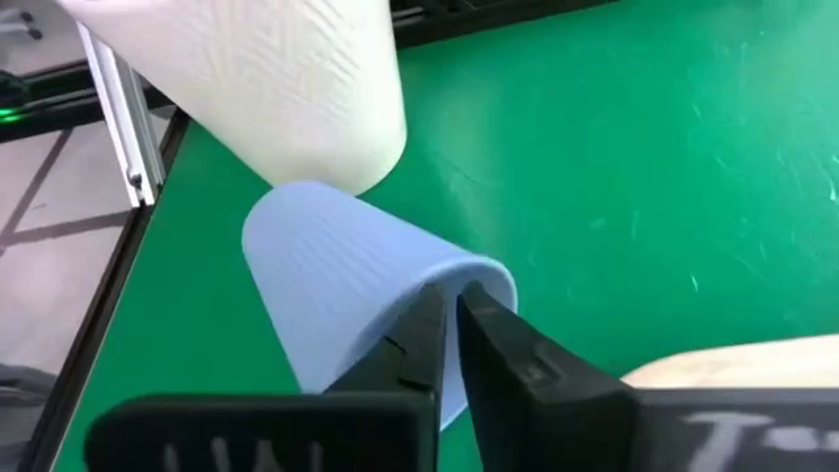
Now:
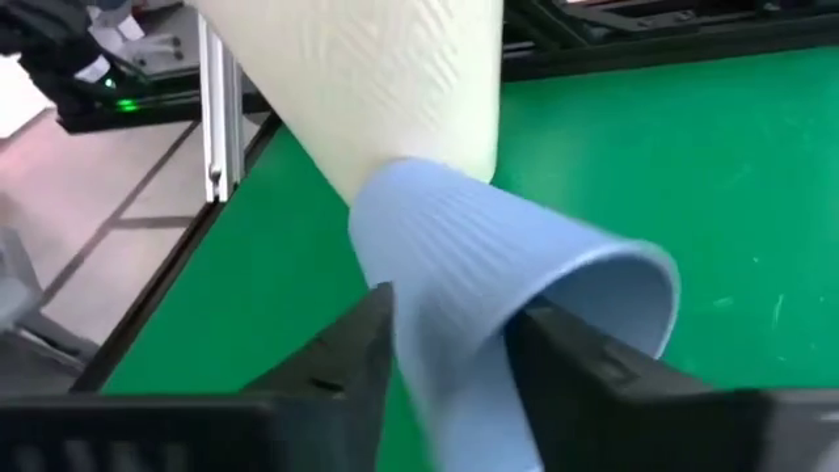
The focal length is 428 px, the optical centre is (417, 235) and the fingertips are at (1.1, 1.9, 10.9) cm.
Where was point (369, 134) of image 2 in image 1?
[285, 130]
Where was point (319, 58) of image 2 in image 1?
[229, 71]
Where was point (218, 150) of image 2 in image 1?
[131, 151]
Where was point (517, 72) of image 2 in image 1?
[413, 38]
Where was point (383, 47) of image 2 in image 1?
[285, 55]
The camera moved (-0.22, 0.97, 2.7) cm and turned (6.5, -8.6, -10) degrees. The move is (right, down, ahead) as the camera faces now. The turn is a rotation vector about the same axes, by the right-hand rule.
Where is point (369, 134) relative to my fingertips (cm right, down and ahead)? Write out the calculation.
Same point in image 1: (285, 130)
Lens distortion: small
Without the rotation = (285, 130) rotated by (-6.5, 8.6, 10) degrees = (369, 168)
Disparity in y = 168 - 134 = 34 px
Pixels from centre = 168 - 235 = -67 px
Depth = (focal length · move down - pixels from centre · move ahead) / disparity = (428 · 0.97 - (-67) · 2.7) / 34 = (415.16 - (-180.9)) / 34 = 596.06 / 34 = 17.5 cm
Right of the camera = (x - centre x) · depth / focal length = (369 - 417) · 17.5 / 428 = -2.0 cm
Down from the camera = (y - centre y) · depth / focal length = (134 - 235) · 17.5 / 428 = -4.1 cm
From the fingertips = (right, down, depth) - fingertips = (-2.0, -4.1, 17.5) - (1.1, 1.9, 10.9) = (-3.1, -6.0, 6.6) cm
Is that point where the fingertips would close? no
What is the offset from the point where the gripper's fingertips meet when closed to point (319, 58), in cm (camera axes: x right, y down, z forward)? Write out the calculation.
Same point in image 1: (229, 71)
Lens distortion: small
Without the rotation = (229, 71) rotated by (-6.5, 8.6, 10) degrees = (331, 109)
Disparity in y = 109 - 58 = 51 px
Pixels from centre = 109 - 235 = -126 px
Depth = (focal length · move down - pixels from centre · move ahead) / disparity = (428 · 0.97 - (-126) · 2.7) / 51 = (415.16 - (-340.2)) / 51 = 755.36 / 51 = 14.8 cm
Right of the camera = (x - centre x) · depth / focal length = (319 - 417) · 14.8 / 428 = -3.4 cm
Down from the camera = (y - centre y) · depth / focal length = (58 - 235) · 14.8 / 428 = -6.1 cm
From the fingertips = (right, down, depth) - fingertips = (-3.4, -6.1, 14.8) - (1.1, 1.9, 10.9) = (-4.5, -8.0, 3.9) cm
Is that point where the fingertips would close? no
